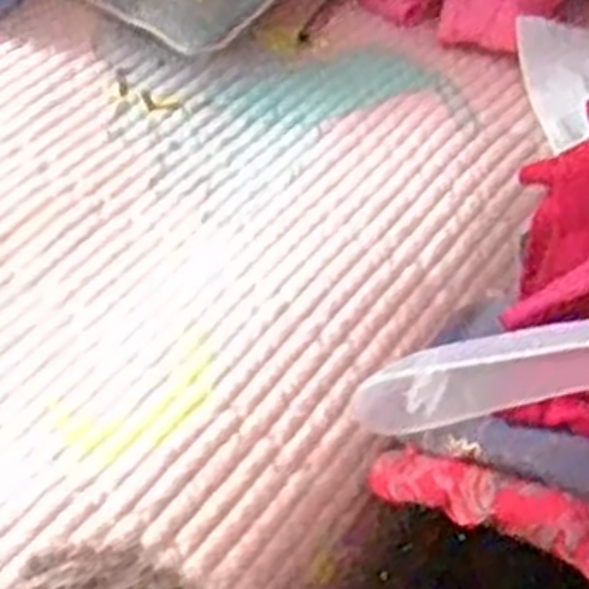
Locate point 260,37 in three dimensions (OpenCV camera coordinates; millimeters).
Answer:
(-21, -157, 727)

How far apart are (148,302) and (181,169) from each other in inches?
4.02

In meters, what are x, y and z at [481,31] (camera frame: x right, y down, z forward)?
(0.116, -0.162, 0.733)

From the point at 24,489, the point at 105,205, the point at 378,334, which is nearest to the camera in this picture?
the point at 24,489

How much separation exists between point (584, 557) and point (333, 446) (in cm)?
12.1

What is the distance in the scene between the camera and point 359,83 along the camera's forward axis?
70.5cm

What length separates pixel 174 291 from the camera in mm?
583

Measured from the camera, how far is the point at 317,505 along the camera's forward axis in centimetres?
51.7

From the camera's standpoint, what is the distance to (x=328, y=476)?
0.52 m

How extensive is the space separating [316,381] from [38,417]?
12.1cm

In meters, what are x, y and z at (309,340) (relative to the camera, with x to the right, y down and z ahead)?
(0.007, 0.021, 0.560)

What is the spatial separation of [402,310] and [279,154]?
12.8 cm

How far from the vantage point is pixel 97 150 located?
65.6cm

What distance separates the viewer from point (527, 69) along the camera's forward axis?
27.92 inches

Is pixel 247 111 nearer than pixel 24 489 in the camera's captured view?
No

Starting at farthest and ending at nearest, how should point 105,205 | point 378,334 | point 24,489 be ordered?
point 105,205 > point 378,334 > point 24,489

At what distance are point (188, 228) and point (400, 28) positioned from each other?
0.736 ft

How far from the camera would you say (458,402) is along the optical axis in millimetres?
464

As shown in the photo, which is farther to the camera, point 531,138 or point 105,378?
point 531,138

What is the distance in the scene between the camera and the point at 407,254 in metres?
0.60

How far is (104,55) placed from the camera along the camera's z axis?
710 mm

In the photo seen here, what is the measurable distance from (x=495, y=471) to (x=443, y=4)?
36.5 centimetres
